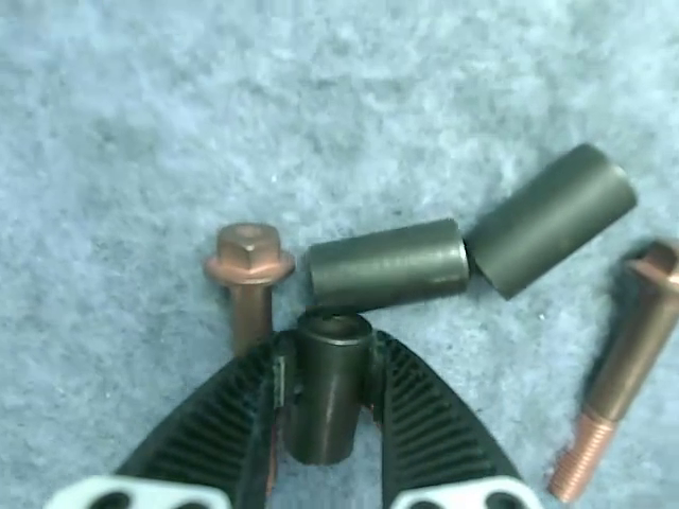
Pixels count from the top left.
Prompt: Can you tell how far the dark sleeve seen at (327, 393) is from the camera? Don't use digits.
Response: eleven centimetres

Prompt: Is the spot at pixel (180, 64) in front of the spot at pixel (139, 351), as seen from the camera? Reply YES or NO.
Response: YES

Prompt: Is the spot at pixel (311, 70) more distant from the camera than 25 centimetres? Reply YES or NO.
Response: NO

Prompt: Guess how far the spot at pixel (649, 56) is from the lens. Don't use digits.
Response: ten centimetres

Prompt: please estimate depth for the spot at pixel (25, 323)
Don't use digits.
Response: twelve centimetres

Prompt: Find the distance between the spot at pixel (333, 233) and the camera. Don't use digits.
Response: twelve centimetres

